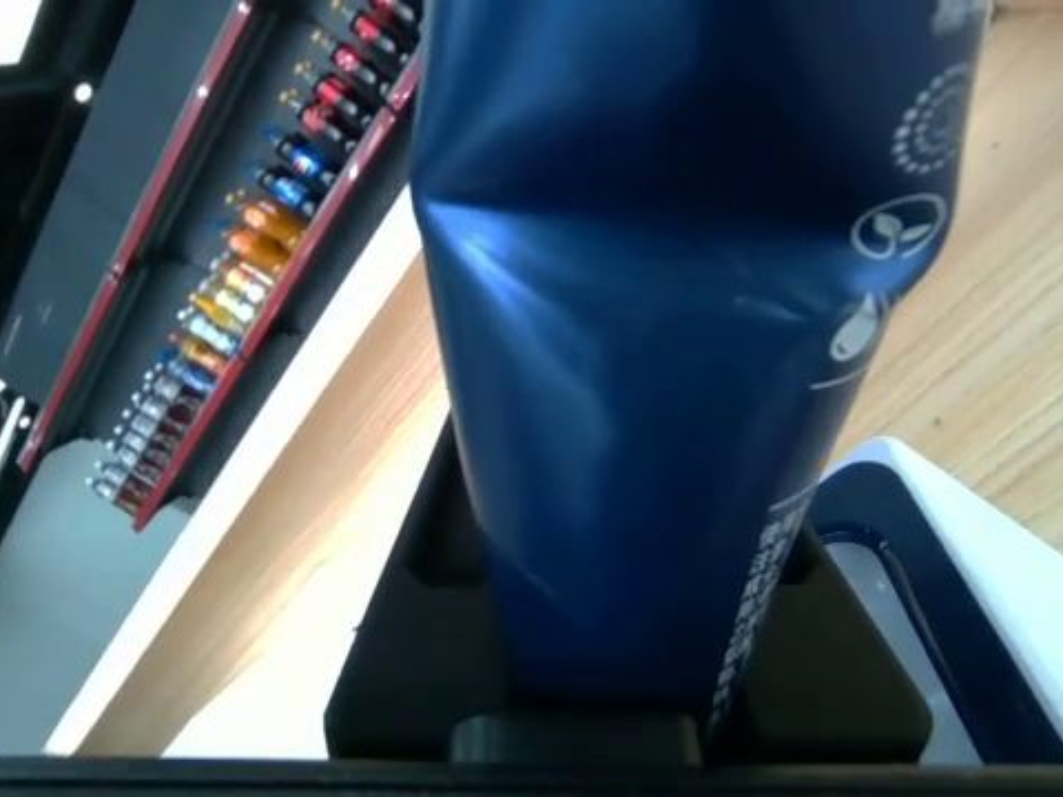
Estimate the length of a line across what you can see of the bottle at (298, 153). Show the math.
True span ~ 20.1 cm
Edges: (272, 127), (330, 185)
Span in the image = sqrt((330 - 272)**2 + (185 - 127)**2) = 82 px
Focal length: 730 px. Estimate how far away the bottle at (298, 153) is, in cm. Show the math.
Depth = focal length * true span / span in the image = 730 * 20.1 / 82 = 178.9 cm
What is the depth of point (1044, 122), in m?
0.294
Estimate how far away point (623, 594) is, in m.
0.061
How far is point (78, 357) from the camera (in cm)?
194.4
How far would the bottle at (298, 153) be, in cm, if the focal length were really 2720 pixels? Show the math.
Depth = focal length * true span / span in the image = 2720 * 20.1 / 82 = 666.7 cm
